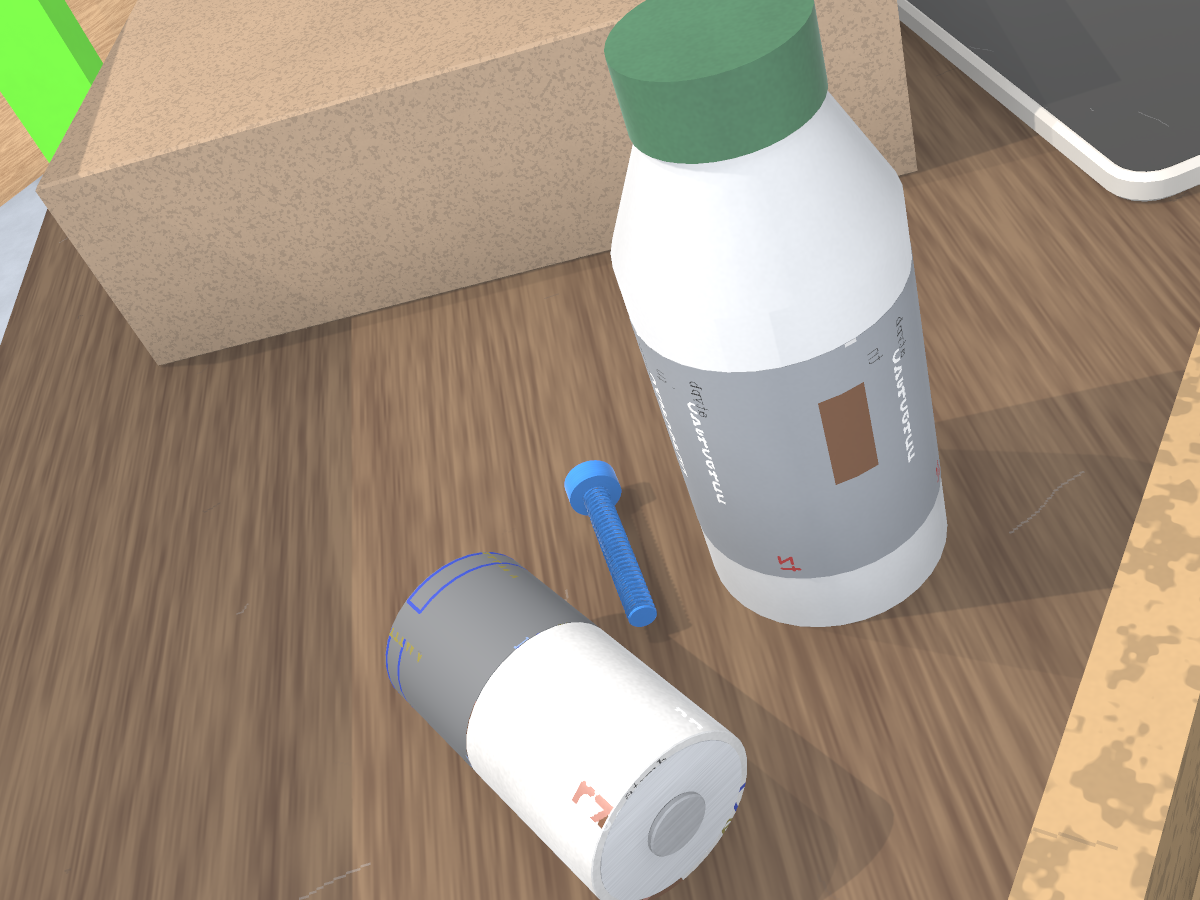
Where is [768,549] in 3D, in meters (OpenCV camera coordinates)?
(0.030, 0.018, 0.220)

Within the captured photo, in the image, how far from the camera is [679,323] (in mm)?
187

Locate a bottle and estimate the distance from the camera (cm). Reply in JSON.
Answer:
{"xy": [776, 310], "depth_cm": 18.0}

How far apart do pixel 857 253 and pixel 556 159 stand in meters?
0.152

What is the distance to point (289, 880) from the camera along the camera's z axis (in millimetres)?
227

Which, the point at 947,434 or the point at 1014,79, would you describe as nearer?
the point at 947,434

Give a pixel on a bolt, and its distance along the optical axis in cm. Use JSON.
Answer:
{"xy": [599, 503], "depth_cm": 26.0}

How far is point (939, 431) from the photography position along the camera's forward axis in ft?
0.849

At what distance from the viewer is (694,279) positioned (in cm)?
18.2

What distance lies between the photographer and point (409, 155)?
315 millimetres

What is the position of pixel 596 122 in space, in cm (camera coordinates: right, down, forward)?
(-0.1, -8.2, 31.0)

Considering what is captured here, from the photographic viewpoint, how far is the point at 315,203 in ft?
1.061

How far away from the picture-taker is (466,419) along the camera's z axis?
30.5cm

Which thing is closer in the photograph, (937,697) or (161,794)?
(937,697)

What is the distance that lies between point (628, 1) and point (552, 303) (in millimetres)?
78

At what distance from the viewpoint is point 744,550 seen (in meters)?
0.224

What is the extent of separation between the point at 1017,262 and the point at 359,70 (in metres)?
0.168

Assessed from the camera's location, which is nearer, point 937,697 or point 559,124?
point 937,697

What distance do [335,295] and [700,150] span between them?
194 millimetres
